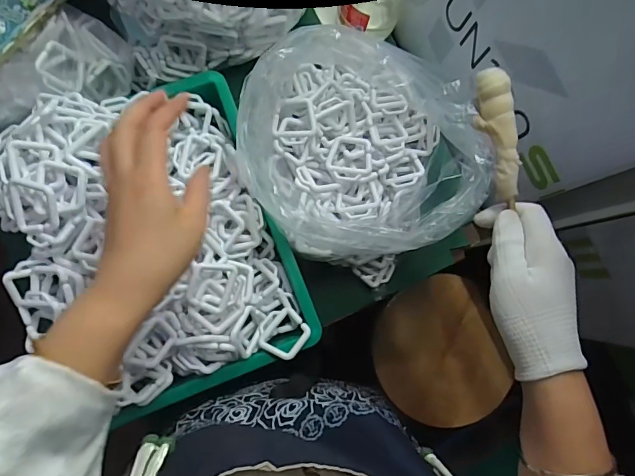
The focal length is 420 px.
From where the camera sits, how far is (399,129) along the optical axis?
52.2 cm

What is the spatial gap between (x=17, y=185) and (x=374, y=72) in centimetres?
39.6

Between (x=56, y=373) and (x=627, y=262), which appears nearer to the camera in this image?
(x=56, y=373)

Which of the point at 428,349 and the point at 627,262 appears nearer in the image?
the point at 627,262

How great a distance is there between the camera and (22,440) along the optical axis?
0.24 meters

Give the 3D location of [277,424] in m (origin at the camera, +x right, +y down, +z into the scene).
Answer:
(-0.029, 0.134, 0.305)

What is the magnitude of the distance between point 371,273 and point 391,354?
1.081 feet

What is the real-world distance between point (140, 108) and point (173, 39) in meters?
0.23

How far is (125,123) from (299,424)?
25.3 cm

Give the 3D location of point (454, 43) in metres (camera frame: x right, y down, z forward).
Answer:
(0.162, -0.230, 0.501)

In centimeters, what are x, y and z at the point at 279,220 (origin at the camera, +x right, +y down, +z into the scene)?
(-4.2, -1.9, 46.5)

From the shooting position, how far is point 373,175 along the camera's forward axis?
499 millimetres

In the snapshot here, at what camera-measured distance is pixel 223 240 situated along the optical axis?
1.555 feet

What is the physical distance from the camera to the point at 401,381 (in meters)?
0.83

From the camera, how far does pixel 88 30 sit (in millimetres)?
503

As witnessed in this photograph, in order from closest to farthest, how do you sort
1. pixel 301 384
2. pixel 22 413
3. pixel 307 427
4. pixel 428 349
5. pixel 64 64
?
pixel 22 413
pixel 307 427
pixel 301 384
pixel 64 64
pixel 428 349

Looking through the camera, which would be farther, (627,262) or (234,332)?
(627,262)

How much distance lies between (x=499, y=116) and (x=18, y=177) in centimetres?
43.6

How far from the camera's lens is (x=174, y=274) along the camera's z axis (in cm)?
30.4

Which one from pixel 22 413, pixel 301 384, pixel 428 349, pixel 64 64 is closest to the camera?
pixel 22 413

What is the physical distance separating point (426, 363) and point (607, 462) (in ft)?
1.75

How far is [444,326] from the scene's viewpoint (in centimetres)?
82.0

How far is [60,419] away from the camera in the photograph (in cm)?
25.6
